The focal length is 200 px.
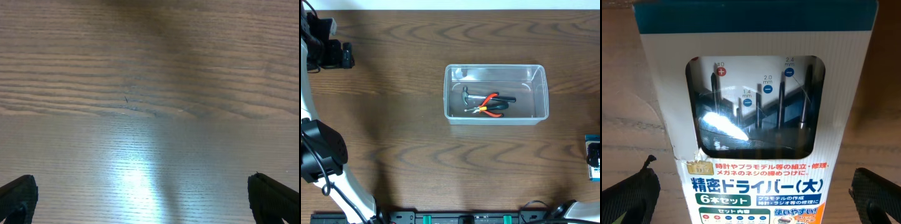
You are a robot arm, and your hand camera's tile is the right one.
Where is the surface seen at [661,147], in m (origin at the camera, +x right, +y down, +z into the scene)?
(-0.052, 0.020, 0.116)

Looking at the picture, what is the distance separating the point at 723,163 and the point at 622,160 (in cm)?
7.2

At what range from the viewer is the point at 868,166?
0.401ft

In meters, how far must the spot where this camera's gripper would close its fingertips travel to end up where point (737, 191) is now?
0.010

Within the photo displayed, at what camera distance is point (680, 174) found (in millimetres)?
96

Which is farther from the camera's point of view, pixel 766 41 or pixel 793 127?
pixel 793 127

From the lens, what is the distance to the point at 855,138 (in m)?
0.112

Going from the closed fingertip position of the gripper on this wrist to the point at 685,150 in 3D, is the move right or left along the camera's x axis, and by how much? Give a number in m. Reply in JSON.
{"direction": "left", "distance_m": 0.030}

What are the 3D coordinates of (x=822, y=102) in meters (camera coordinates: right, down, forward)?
(0.027, -0.004, 0.076)

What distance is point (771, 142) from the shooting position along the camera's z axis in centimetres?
9.0

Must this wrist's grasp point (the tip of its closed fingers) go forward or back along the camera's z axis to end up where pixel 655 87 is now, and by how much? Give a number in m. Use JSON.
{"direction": "back", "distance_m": 0.021}

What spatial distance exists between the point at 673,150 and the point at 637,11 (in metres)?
0.055

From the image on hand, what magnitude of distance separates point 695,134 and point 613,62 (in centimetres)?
5.1

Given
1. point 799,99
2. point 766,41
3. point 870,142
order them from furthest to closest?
point 870,142 > point 799,99 > point 766,41

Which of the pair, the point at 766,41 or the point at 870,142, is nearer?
the point at 766,41

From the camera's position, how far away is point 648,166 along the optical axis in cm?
12.4

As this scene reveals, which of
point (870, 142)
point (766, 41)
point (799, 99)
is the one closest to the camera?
point (766, 41)

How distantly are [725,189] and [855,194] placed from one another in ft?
0.201

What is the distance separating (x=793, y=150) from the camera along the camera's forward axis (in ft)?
0.294

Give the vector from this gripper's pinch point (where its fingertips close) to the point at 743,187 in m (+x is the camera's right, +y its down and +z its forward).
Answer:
(-0.004, 0.002, 0.003)

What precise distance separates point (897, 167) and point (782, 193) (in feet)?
0.257

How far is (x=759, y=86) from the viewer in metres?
0.086

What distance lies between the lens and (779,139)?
9.0 centimetres

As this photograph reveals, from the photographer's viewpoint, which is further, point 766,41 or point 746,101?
point 746,101

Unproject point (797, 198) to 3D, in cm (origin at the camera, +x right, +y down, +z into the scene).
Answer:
(2.3, 4.4, 10.2)

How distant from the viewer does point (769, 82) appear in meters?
0.086
